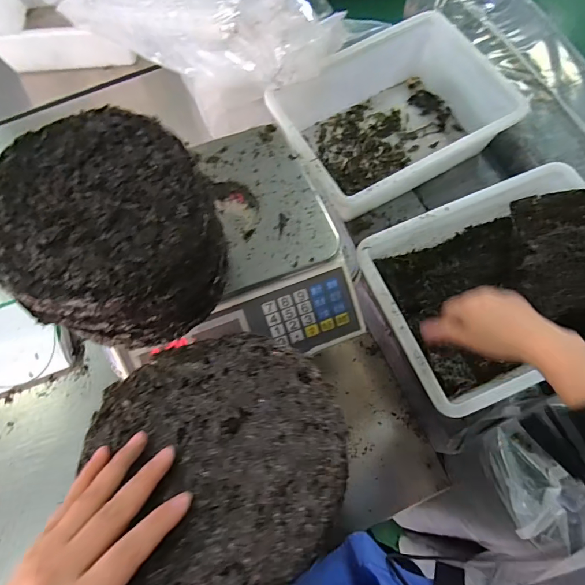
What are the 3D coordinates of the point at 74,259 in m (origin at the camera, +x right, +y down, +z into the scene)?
(-0.185, -0.027, 0.334)

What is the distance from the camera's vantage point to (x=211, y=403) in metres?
0.294

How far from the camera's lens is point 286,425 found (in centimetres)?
26.5

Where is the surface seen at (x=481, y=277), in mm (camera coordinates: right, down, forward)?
(311, -22, 668)

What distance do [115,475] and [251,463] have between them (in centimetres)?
9.5

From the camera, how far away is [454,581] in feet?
1.393

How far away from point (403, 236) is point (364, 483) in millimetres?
416

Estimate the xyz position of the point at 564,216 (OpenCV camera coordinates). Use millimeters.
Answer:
(402, -109, 610)

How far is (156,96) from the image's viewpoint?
101.1 cm

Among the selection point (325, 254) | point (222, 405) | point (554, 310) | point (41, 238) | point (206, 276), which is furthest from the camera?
point (554, 310)

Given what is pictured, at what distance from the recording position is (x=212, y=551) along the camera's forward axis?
0.217 meters

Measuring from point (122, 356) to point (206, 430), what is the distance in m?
0.268

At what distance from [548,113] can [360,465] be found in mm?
703

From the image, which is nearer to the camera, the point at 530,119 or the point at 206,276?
the point at 206,276

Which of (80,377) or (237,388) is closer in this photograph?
(237,388)

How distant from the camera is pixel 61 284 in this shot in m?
0.327

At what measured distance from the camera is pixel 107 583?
0.208 meters

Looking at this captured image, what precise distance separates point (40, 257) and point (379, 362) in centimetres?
57.2

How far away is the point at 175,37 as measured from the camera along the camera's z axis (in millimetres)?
698

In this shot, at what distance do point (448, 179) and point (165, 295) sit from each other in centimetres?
60.6

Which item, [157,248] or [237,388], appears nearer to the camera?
[237,388]

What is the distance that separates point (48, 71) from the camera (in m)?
1.017

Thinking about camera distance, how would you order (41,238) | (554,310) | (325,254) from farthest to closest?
(554,310) → (325,254) → (41,238)
